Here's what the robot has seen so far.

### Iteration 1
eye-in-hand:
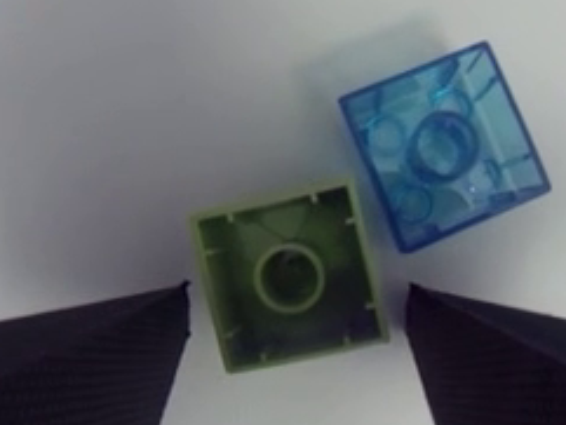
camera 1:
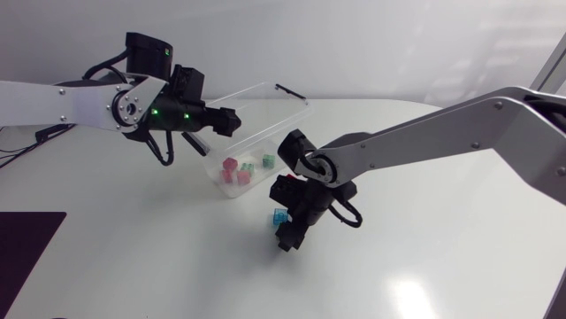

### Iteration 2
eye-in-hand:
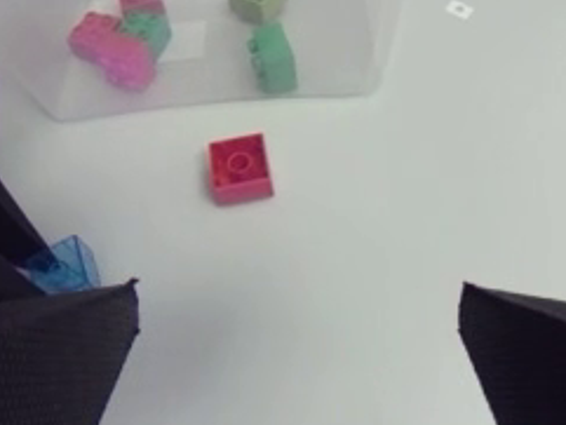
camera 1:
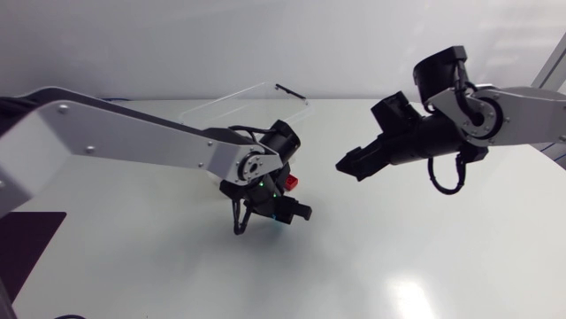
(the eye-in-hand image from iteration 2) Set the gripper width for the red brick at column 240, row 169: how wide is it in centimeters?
3.4

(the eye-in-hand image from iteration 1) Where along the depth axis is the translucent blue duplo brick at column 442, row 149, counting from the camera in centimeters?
9.8

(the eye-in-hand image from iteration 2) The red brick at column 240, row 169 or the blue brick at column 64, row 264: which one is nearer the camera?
blue brick

